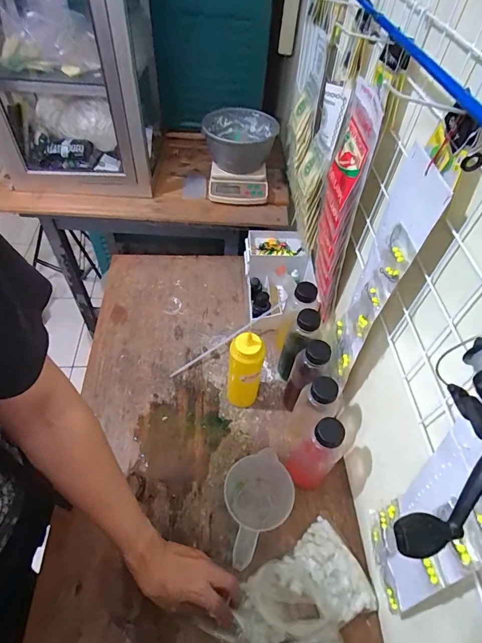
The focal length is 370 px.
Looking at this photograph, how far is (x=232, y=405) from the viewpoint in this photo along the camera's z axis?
74.3cm

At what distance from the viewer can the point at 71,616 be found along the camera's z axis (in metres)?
0.53

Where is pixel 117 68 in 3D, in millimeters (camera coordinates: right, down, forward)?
(-271, -554, 816)

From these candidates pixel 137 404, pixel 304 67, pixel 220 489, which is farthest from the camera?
pixel 304 67

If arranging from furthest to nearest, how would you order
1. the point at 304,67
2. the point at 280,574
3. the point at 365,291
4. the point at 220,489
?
the point at 304,67, the point at 220,489, the point at 280,574, the point at 365,291

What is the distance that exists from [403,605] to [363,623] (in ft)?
0.49

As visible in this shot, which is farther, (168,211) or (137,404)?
(168,211)

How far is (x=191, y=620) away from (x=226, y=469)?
0.21 meters

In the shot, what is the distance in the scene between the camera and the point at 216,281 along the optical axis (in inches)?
37.32

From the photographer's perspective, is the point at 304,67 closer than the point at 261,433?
No

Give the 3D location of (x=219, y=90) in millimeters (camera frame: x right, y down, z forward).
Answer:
(-61, -667, 1073)

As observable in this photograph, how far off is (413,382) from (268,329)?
41.4 cm

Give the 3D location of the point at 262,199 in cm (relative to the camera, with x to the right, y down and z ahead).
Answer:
(5.7, -32.8, 100.0)

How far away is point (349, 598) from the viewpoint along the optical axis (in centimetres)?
52.8

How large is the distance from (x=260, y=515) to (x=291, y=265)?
516mm

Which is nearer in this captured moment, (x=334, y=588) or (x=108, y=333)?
(x=334, y=588)

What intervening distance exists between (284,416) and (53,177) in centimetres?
80.6

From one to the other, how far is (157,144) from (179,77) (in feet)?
0.70

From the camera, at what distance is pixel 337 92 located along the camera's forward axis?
0.61 meters

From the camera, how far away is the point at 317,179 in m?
0.70

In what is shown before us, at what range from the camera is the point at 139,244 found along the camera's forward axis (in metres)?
1.52

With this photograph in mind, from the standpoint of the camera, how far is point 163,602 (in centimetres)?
48.9

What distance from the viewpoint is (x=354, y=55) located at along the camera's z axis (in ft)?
2.05
